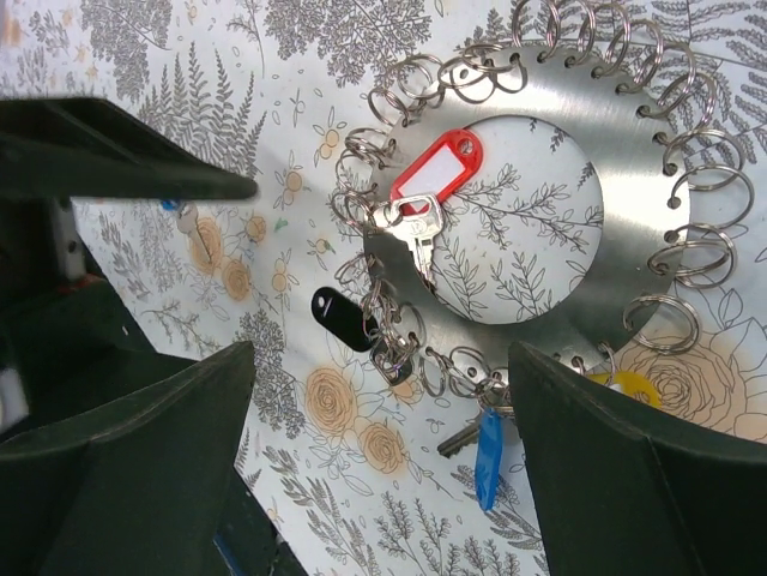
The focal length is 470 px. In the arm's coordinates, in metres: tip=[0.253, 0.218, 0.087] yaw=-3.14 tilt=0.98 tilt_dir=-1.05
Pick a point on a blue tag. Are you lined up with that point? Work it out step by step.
Blue tag: at (491, 429)
Where the gripper would land if it went straight down: (482, 328)
Gap right in the picture ≈ 0.009 m
Gap up in the picture ≈ -0.041 m
Picture right, in the arm's axes = (cos(yaw), sin(yaw)) = (cos(-3.14), sin(-3.14)) = (-1.000, -0.002)
Picture up, in the arm's axes = (-sin(yaw), cos(yaw)) = (0.002, -1.000)
Move = gap right × picture right + gap up × picture up = 0.009 × (-1.000, -0.002) + (-0.041) × (0.002, -1.000) = (-0.009, 0.041) m
New position = tip + move = (0.253, 0.218) + (-0.009, 0.041) = (0.244, 0.259) m
Distance to move = √((-0.009)² + 0.041²) = 0.042 m
Lined up (within 0.02 m)? 0.042 ≥ 0.02, so no
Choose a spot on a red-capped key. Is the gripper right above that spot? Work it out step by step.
Red-capped key: at (451, 161)
Where the gripper would land if it went straight down: (482, 328)
Gap right in the picture ≈ -0.014 m
Gap up in the picture ≈ 0.074 m
Picture right, in the arm's axes = (cos(yaw), sin(yaw)) = (cos(-3.14), sin(-3.14)) = (-1.000, -0.002)
Picture up, in the arm's axes = (-sin(yaw), cos(yaw)) = (0.002, -1.000)
Move = gap right × picture right + gap up × picture up = -0.014 × (-1.000, -0.002) + 0.074 × (0.002, -1.000) = (0.014, -0.074) m
New position = tip + move = (0.253, 0.218) + (0.014, -0.074) = (0.267, 0.144) m
Distance to move = √(0.014² + (-0.074)²) = 0.075 m
Lined up (within 0.02 m)? 0.075 ≥ 0.02, so no
